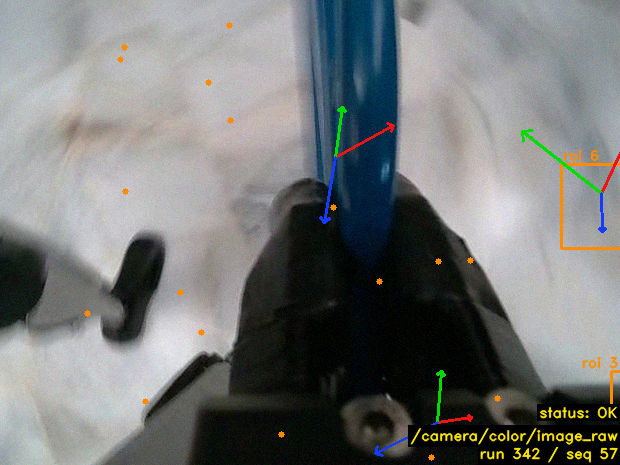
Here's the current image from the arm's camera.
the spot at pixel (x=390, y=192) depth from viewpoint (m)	0.063
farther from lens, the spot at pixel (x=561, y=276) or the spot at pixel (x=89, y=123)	spot at pixel (x=89, y=123)
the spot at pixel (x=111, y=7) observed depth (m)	0.828
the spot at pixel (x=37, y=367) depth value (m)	0.683
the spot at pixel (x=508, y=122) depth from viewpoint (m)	0.736
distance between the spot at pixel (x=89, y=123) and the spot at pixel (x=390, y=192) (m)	0.871
